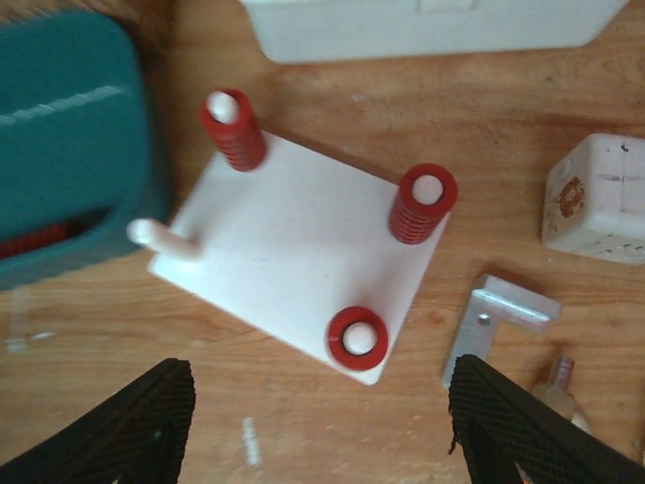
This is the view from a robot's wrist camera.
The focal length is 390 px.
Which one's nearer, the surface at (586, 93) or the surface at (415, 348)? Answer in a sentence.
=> The surface at (415, 348) sits closer.
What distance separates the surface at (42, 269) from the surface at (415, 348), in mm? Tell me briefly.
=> About 232 mm, straight-line.
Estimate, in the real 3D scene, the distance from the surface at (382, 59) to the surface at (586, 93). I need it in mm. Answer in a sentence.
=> I'd say 149 mm.
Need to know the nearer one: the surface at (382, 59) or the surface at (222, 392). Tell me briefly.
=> Looks like the surface at (222, 392).
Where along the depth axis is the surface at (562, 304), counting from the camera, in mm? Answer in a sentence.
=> That's 242 mm.
